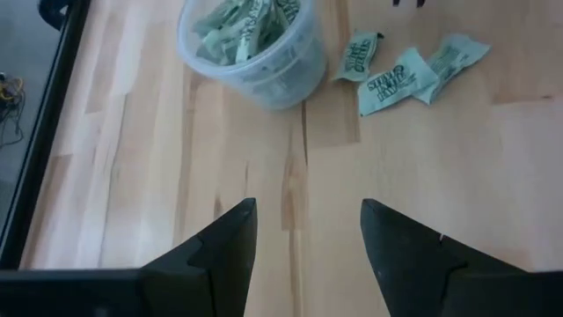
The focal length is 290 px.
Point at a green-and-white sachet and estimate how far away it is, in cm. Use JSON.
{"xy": [362, 44], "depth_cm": 23.5}
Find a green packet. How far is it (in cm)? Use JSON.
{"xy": [390, 86], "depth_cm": 21.1}
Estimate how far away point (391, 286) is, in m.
0.082
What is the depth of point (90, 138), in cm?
35.2
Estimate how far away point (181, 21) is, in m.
0.209
